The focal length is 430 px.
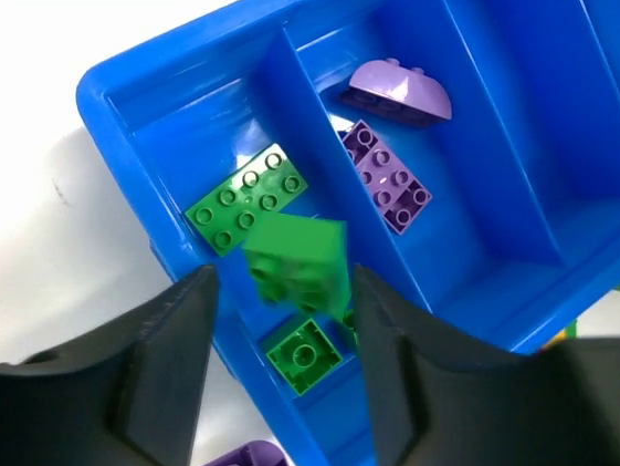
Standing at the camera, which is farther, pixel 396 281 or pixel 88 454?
pixel 396 281

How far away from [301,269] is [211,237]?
0.100m

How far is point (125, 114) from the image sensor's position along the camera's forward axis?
185mm

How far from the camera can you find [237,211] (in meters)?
0.233

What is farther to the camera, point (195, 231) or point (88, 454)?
point (195, 231)

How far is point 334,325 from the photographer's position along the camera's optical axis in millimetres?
260

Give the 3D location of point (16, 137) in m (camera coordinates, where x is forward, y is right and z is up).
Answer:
(0.212, -0.148, 0.048)

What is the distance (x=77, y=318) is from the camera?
0.225 meters

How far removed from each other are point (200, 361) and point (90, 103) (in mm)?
96

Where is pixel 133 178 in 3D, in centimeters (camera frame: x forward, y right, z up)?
(15.4, -6.4, 1.9)

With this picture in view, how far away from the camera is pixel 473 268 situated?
28.7 centimetres

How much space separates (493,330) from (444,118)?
11.7 cm

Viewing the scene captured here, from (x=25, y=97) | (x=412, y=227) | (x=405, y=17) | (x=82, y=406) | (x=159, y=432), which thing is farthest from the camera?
(x=412, y=227)

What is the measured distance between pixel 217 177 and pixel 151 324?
0.504 feet

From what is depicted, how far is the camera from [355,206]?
22.1cm

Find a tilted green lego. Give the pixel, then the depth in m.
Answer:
(298, 262), 0.143 m

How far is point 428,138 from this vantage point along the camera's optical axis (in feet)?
0.891

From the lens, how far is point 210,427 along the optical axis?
24.8 centimetres
